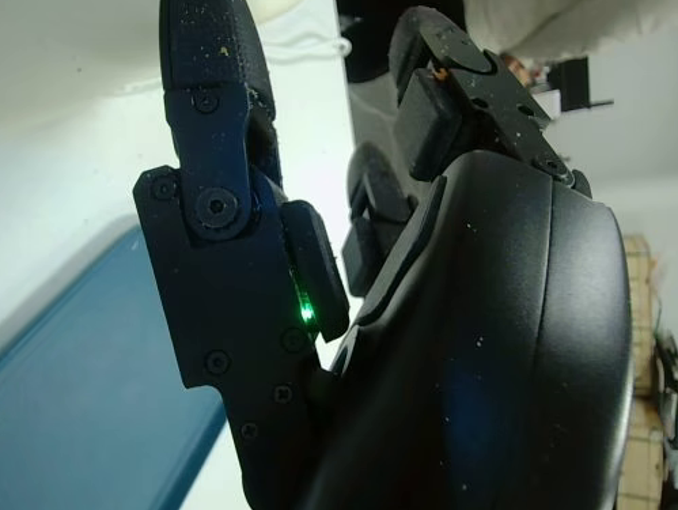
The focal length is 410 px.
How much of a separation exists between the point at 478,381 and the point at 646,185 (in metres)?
3.938

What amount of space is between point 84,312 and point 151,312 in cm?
5.0

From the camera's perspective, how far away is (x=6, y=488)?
22.1 cm

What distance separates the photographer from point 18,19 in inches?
5.80

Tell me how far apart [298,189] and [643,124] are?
12.348ft

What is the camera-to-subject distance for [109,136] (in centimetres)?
26.0

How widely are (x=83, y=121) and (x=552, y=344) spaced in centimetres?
27.8

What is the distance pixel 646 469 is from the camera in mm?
2666

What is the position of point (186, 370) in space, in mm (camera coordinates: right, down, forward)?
(-27, 21, 73)

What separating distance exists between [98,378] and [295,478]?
0.246 meters

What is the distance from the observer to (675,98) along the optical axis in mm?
3059

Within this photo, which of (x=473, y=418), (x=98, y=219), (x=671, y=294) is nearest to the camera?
(x=473, y=418)

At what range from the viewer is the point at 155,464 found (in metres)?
0.315

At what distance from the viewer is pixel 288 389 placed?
74mm

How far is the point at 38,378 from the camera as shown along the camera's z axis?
233 millimetres

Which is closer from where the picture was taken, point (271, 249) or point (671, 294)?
point (271, 249)

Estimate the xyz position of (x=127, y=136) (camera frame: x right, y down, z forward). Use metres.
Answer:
(-0.142, -0.079, 0.271)

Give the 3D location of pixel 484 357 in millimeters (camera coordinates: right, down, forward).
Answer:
(22, 15, 62)

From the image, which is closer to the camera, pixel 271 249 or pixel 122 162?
pixel 271 249

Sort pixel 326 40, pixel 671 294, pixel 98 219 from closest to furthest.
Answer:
pixel 98 219, pixel 326 40, pixel 671 294

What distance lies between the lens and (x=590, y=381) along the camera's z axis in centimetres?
6.3

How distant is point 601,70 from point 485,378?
4056mm
